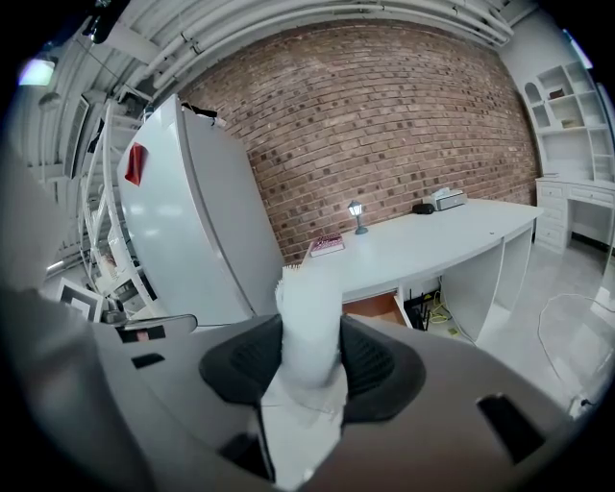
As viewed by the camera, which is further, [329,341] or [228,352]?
[329,341]

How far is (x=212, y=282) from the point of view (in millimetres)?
396

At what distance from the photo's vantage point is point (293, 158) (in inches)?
32.19

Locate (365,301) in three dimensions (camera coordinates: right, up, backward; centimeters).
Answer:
(19.0, -19.3, -46.3)

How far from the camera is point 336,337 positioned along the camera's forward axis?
0.098 metres

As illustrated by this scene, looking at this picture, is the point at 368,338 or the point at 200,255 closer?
the point at 368,338

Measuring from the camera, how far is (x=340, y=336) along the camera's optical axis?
9.9cm

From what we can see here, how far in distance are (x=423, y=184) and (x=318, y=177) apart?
0.697 metres

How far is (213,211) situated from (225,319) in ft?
1.222

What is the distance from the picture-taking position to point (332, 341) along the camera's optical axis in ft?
0.316

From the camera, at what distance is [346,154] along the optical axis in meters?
0.784

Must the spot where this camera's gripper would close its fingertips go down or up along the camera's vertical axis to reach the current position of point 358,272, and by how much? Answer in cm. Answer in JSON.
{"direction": "down", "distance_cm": 3.1}

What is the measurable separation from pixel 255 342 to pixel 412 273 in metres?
0.402

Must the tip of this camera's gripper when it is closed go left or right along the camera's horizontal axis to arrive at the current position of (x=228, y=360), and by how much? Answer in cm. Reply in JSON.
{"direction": "left", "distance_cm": 2.9}

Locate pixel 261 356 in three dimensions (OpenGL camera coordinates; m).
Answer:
(-0.030, -0.069, -0.075)

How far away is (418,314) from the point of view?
2.785 ft

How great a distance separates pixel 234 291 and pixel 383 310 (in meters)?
0.529

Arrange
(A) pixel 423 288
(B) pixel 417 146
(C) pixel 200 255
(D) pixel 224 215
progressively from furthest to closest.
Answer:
(A) pixel 423 288
(B) pixel 417 146
(D) pixel 224 215
(C) pixel 200 255

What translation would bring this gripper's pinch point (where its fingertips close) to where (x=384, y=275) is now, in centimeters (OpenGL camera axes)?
(21.2, -3.0, -26.3)

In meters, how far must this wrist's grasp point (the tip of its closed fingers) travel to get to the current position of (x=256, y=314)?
0.472

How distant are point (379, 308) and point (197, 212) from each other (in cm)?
67.1

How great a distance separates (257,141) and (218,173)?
517 mm

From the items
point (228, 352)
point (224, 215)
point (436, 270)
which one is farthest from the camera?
point (224, 215)

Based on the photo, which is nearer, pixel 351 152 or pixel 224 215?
pixel 224 215

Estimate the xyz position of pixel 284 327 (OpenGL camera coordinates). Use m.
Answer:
(-0.019, -0.061, -0.099)

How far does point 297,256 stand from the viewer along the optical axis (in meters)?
1.000

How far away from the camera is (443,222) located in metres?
0.534
